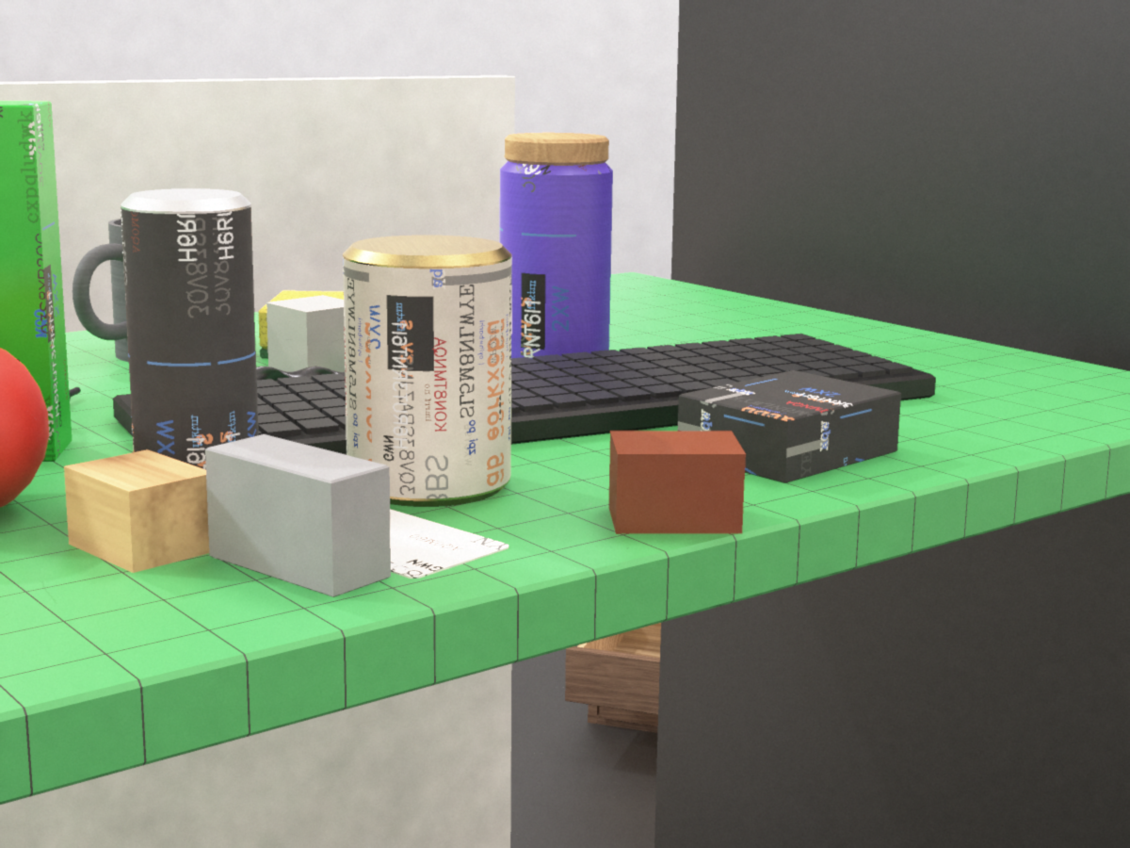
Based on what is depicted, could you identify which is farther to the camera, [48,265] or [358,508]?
[48,265]

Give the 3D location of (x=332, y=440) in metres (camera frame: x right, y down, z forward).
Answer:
(-0.110, 0.008, 0.775)

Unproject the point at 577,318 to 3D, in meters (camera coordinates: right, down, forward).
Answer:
(0.008, -0.063, 0.977)

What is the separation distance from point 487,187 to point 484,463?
817 mm

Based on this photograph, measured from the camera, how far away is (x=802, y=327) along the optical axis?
1142 mm

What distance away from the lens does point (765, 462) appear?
763mm

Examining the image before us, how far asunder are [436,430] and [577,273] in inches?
11.42

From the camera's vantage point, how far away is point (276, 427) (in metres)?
0.779

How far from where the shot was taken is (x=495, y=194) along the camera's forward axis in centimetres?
150.6

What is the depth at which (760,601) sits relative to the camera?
1.389m

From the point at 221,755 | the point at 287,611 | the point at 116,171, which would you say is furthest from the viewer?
the point at 221,755

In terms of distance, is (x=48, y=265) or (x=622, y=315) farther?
(x=622, y=315)

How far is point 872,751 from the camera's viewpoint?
4.291ft

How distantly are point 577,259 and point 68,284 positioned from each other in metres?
0.500

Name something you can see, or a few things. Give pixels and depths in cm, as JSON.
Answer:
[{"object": "block", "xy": [676, 482], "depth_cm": 67.6}, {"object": "can", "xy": [429, 365], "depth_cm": 69.5}]

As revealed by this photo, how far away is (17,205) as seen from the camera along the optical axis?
0.747 m

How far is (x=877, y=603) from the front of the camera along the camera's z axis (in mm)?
1282

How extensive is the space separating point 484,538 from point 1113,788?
0.649 meters
